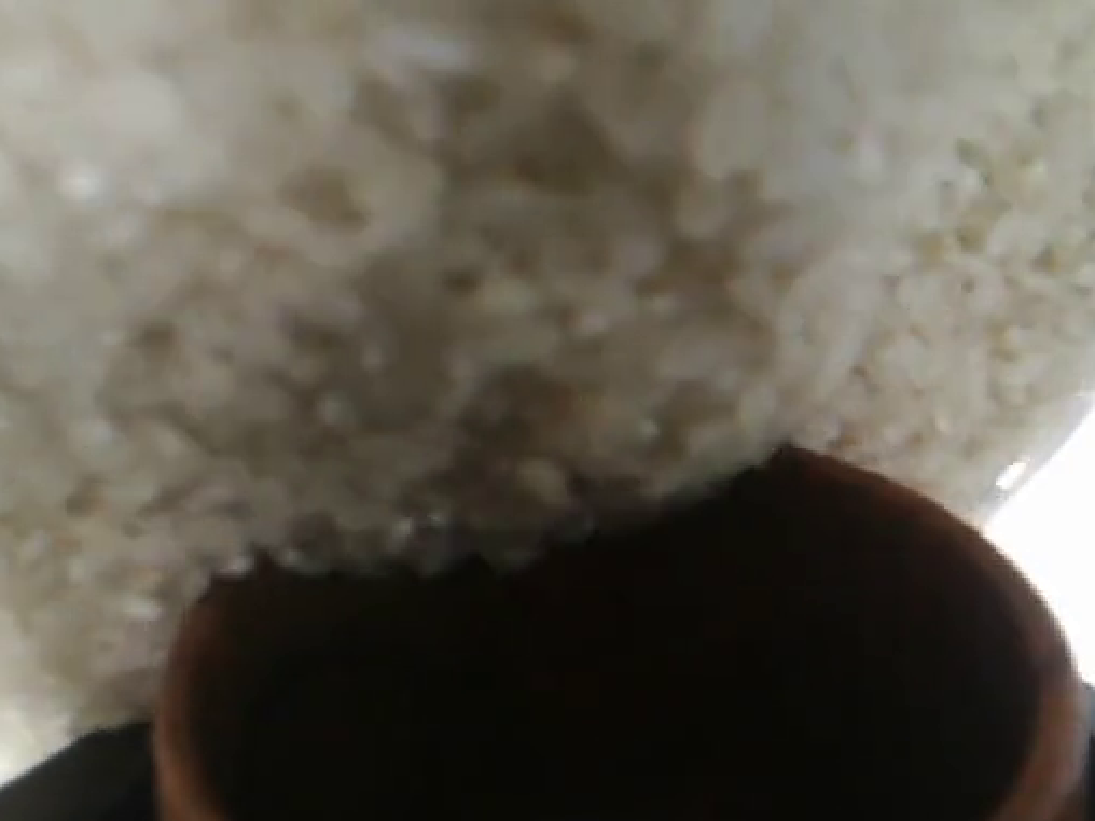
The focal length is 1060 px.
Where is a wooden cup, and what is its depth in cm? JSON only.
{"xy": [731, 770], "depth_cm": 11.8}
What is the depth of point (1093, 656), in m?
0.408
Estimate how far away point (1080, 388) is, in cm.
12.0
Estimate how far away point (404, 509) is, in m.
0.085
